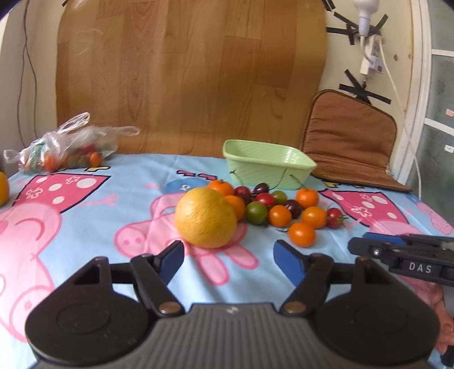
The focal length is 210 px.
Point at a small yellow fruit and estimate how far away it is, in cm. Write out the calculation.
Position in the image: (205, 219)
Endpoints: (184, 194), (225, 244)
Apparent span = √((225 - 184)² + (244 - 194)²) = 65 px
Real span ≈ 6.6 cm
Distance from the camera = focal length · real span / apparent span = 210 · 6.6 / 65 = 21.3 cm
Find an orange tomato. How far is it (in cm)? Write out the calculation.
Position in the image: (279, 215)
Endpoints: (271, 225), (286, 208)
Apparent span = √((286 - 271)² + (225 - 208)²) = 23 px
Real span ≈ 2.9 cm
Distance from the camera = focal length · real span / apparent span = 210 · 2.9 / 23 = 26.5 cm
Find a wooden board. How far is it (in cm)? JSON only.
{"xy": [199, 73], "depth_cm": 45.2}
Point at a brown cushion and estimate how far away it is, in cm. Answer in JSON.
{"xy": [350, 137], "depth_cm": 55.6}
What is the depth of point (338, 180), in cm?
45.2
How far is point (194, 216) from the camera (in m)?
0.196
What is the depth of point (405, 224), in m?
0.310
